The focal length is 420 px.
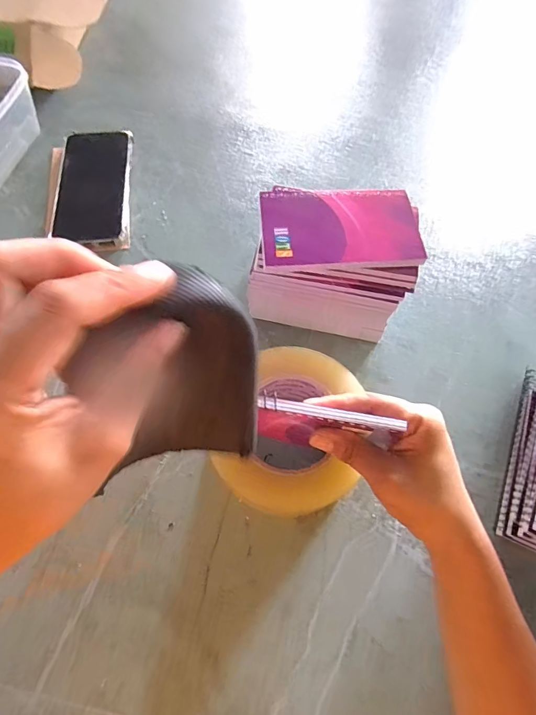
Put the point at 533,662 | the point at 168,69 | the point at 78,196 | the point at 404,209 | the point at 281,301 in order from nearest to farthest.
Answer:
the point at 533,662, the point at 404,209, the point at 281,301, the point at 78,196, the point at 168,69

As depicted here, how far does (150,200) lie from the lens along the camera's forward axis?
0.489m

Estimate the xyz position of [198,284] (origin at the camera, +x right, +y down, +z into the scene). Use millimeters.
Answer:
(-29, -30, 172)

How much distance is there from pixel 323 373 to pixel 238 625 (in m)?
0.203

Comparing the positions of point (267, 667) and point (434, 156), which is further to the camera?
point (434, 156)

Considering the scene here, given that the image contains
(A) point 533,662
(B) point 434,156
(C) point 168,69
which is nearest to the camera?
(A) point 533,662

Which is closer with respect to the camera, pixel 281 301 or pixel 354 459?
pixel 354 459

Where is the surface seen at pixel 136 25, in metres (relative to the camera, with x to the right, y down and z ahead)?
(-0.218, -0.553, 0.691)

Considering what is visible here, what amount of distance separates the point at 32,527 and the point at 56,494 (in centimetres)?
1.5

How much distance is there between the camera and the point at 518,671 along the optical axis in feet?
0.763

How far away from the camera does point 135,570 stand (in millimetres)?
325

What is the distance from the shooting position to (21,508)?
14.4cm

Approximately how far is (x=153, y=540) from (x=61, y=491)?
20.9cm

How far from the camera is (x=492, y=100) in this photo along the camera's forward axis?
68.7cm

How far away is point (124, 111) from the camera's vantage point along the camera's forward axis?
55.8cm

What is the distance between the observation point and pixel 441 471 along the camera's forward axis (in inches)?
9.54

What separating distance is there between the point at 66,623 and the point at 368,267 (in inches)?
14.16

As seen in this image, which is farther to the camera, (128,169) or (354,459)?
(128,169)

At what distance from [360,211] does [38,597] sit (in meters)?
0.401

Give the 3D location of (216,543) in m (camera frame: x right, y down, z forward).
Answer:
(-0.041, 0.149, 0.333)

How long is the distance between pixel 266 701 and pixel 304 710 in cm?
2.8

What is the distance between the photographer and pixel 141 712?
0.290 meters

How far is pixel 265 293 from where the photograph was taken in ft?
1.310
